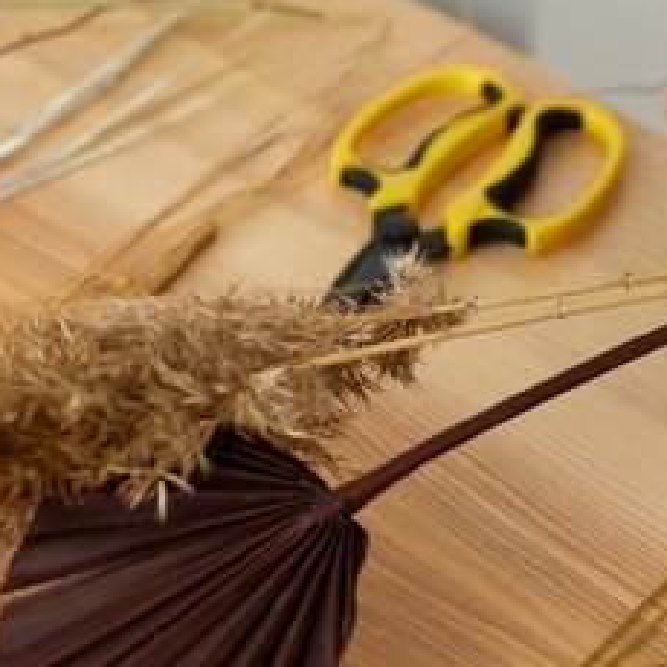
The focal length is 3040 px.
the bundle of dried grass at pixel (10, 456) observed depth: 0.97 meters
camera-to-scissors at pixel (456, 152) distance: 1.28 meters
pixel (395, 636) distance from viewpoint: 1.09 meters
the dried palm fan leaf at pixel (236, 593) z distance from camera: 0.99 meters
pixel (297, 221) observed depth: 1.26 meters
pixel (53, 221) camera range: 1.25 meters
